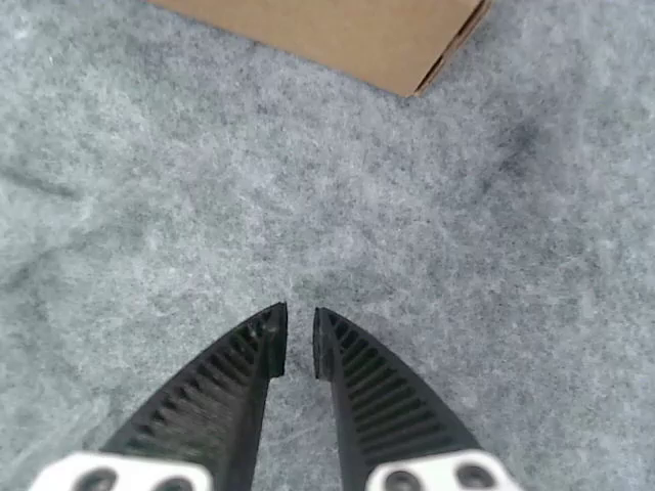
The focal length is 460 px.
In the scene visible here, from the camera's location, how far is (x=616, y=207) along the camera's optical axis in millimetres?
157

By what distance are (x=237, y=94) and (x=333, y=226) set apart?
5.1 cm

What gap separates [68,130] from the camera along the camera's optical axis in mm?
137

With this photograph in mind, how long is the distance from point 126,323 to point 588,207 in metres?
0.151

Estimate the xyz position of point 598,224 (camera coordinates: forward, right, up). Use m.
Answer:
(0.155, 0.088, 0.007)

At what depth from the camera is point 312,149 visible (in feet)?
0.481

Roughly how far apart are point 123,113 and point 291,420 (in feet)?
0.347

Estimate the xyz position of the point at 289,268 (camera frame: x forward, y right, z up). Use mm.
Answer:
(143, -15, -7)

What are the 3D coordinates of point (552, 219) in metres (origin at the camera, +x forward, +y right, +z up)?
(0.154, 0.072, 0.009)

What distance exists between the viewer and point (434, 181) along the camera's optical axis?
15.1cm

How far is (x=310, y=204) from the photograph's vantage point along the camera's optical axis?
14.5cm

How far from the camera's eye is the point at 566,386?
0.150 m

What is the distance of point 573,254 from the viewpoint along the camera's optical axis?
154 mm

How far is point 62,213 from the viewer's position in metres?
0.134

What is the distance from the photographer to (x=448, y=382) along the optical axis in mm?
146

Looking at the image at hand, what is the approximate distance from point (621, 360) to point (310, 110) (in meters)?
0.131

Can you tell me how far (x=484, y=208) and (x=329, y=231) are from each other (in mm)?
52

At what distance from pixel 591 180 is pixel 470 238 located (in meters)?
0.047
